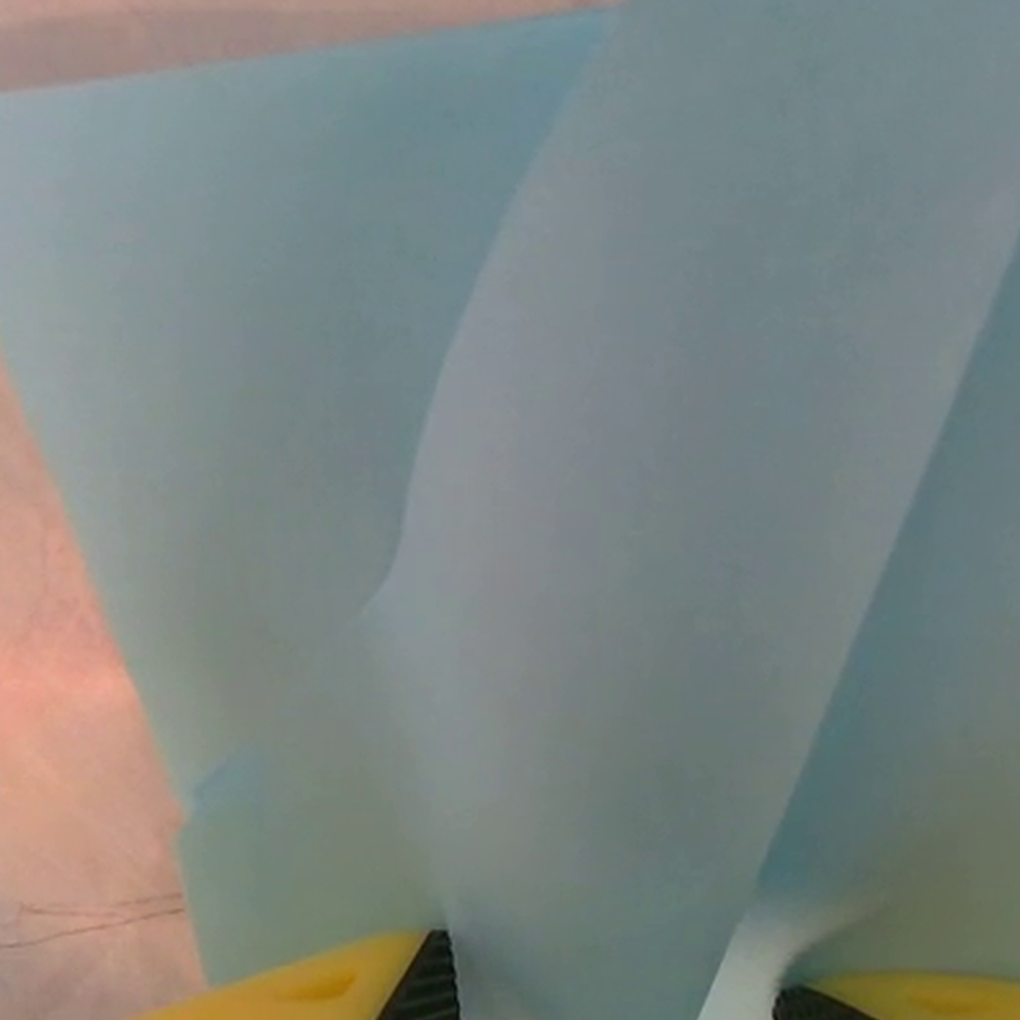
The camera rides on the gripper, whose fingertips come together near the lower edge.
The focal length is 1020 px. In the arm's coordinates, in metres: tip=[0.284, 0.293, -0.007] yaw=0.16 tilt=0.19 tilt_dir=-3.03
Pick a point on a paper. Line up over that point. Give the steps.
Paper: at (915, 466)
Spot straight below the gripper: (647, 980)
Gap right in the image ≈ 0.018 m
Gap up in the image ≈ 0.051 m
Image right, in the arm's axes = (cos(yaw), sin(yaw)) = (cos(0.16), sin(0.16)) = (0.987, 0.159)
Image up, in the arm's axes = (-sin(yaw), cos(yaw)) = (-0.159, 0.987)
Move = gap right × image right + gap up × image up = 0.018 × (0.987, 0.159) + 0.051 × (-0.159, 0.987) = (0.010, 0.053) m
Goal = tip + move = (0.284, 0.293) + (0.010, 0.053) = (0.294, 0.346) m
Distance to move = √(0.010² + 0.053²) = 0.054 m
Lined up before the move (within 0.02 m)? 0.054 ≥ 0.02, so no
